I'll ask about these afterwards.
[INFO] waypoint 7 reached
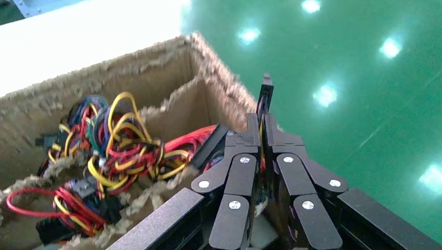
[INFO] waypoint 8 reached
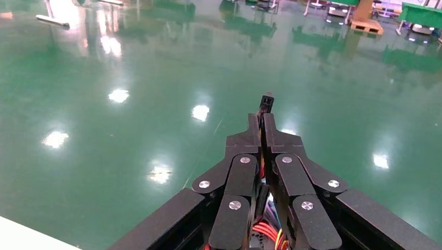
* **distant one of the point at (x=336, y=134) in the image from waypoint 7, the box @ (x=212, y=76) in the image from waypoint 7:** The point at (x=336, y=134) in the image from waypoint 7.
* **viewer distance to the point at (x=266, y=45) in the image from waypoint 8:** 4010 mm.
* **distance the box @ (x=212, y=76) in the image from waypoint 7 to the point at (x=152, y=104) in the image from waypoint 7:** 95 mm.
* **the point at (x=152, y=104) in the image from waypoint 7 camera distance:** 357 mm.
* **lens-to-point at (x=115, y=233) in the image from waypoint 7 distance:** 231 mm.
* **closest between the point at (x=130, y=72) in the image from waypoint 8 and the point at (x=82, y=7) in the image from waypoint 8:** The point at (x=130, y=72) in the image from waypoint 8.
